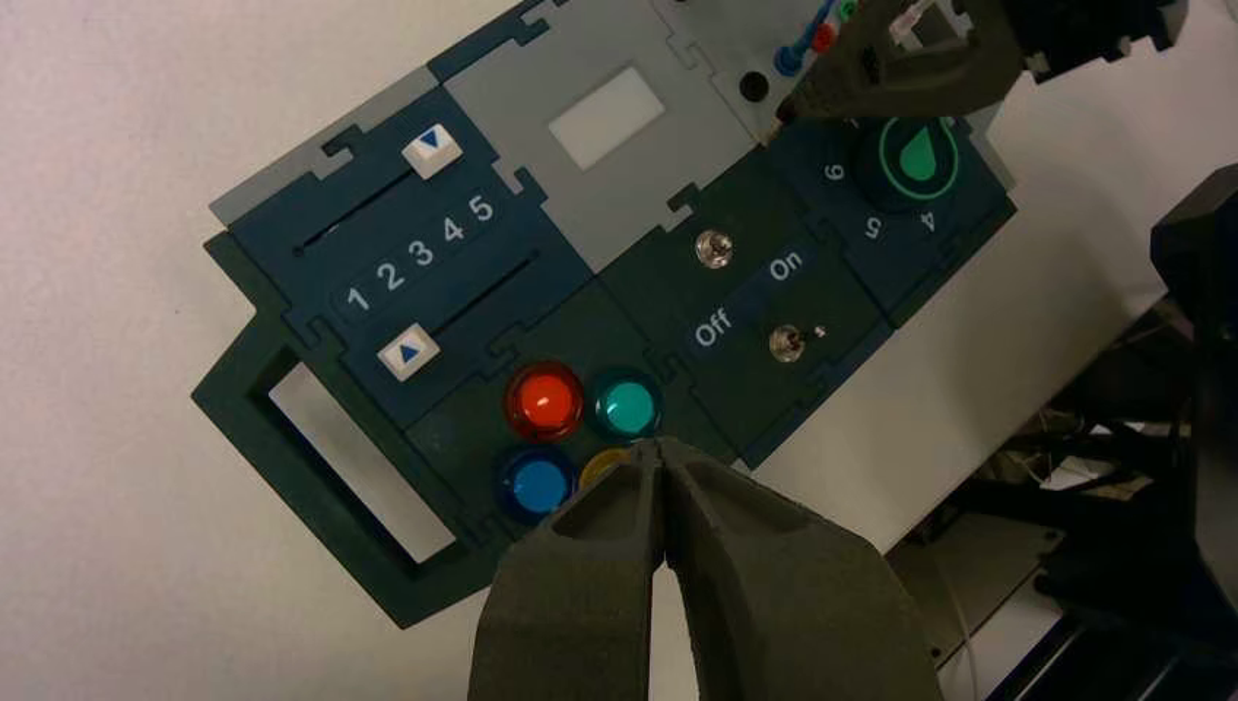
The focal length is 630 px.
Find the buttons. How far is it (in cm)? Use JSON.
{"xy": [543, 400], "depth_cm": 24.5}
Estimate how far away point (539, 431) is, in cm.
24.5
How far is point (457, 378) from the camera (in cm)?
24.5
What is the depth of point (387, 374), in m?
0.239
